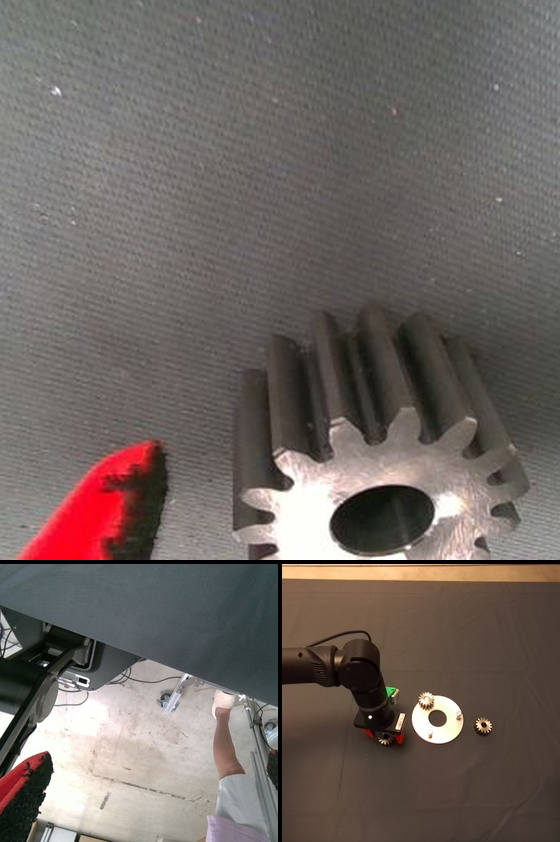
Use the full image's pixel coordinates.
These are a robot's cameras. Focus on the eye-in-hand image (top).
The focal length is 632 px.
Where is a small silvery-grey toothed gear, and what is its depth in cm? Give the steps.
Pixel: (377, 460)
Edge pixels: (233, 519), (490, 399)
Apparent size = √((490 - 233)² + (519 - 399)²) = 284 px
Real size ≈ 4.0 cm
Depth = focal length × real size / apparent size = 632 × 4.0 / 284 = 8.9 cm
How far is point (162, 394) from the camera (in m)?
0.102
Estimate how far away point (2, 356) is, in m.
0.094
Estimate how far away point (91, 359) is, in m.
0.097
